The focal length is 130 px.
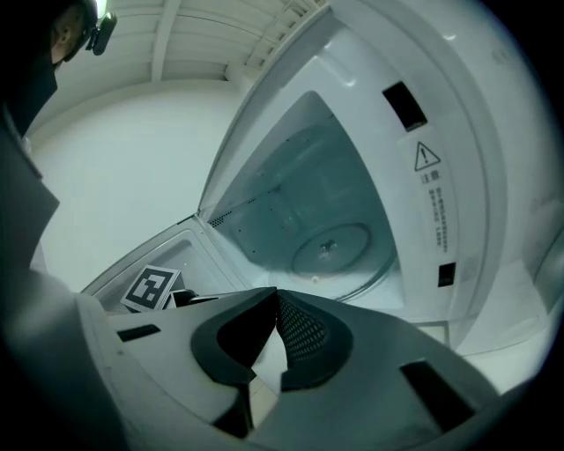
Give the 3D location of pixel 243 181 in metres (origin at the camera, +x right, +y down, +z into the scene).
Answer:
(-0.045, -0.050, 0.153)

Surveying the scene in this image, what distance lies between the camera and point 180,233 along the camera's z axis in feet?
0.716

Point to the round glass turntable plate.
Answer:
(340, 251)

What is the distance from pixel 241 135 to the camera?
0.093 meters

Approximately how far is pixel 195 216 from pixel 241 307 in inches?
9.41

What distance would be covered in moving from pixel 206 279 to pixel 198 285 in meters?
0.020

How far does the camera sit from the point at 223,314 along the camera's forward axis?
0.061 m

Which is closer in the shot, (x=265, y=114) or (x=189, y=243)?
(x=265, y=114)

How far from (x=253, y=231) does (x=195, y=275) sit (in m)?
0.160

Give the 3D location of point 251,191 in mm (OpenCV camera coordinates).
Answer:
(-68, -72, 296)

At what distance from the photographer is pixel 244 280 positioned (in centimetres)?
26.3

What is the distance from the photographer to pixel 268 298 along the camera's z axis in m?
0.087

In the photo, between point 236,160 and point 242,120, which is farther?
point 236,160

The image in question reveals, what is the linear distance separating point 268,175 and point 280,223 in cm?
14.6

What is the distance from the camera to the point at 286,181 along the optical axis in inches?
14.11

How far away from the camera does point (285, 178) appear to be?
13.69 inches

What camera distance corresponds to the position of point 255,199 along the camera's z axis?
1.117 ft

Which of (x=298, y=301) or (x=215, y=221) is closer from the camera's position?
(x=298, y=301)
